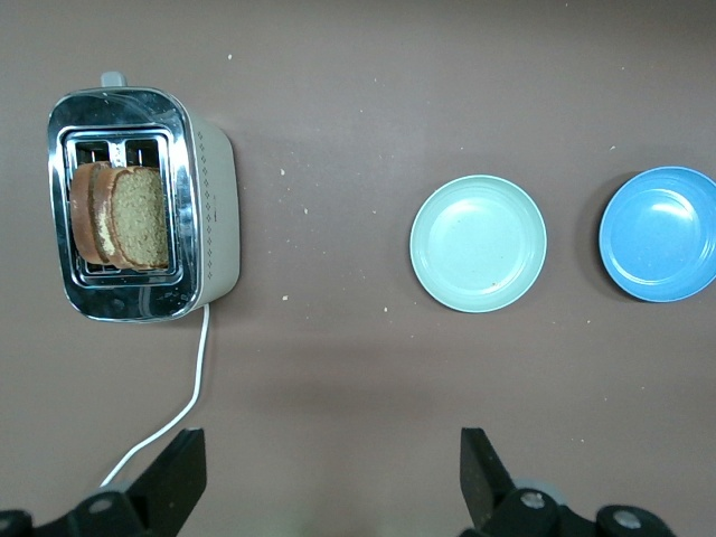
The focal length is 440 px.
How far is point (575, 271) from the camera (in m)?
0.654
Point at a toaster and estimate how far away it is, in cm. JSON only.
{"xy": [120, 123], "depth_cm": 44.6}
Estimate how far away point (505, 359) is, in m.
0.668
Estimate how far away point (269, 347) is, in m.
0.661
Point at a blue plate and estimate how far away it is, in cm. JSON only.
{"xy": [657, 232], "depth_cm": 63.9}
